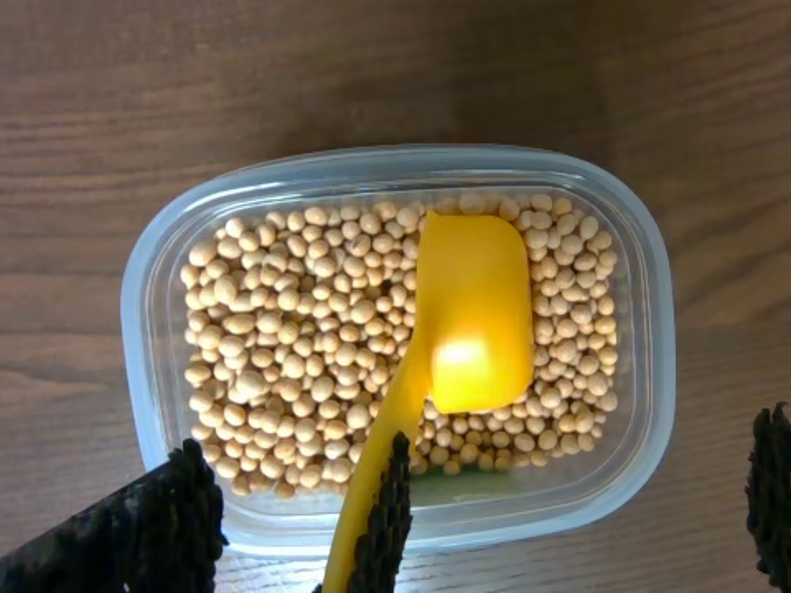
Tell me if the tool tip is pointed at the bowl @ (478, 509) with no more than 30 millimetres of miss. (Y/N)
N
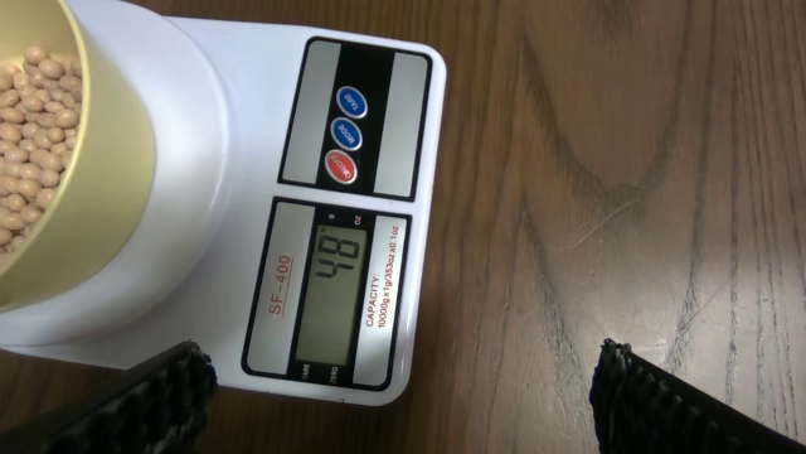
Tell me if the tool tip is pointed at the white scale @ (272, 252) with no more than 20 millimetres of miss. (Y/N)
N
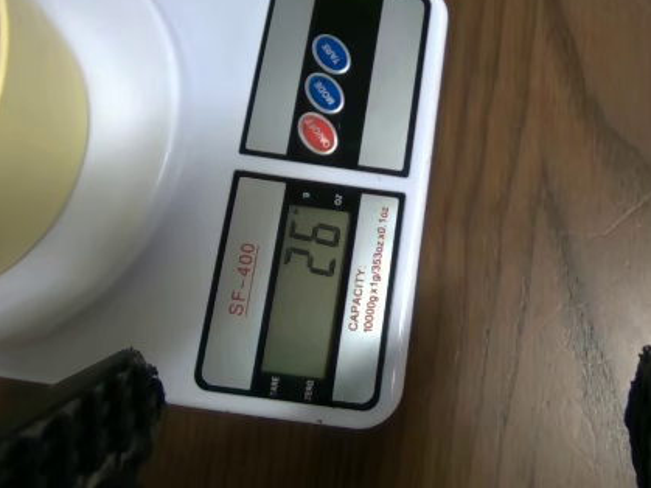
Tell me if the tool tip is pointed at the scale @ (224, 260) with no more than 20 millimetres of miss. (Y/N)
N
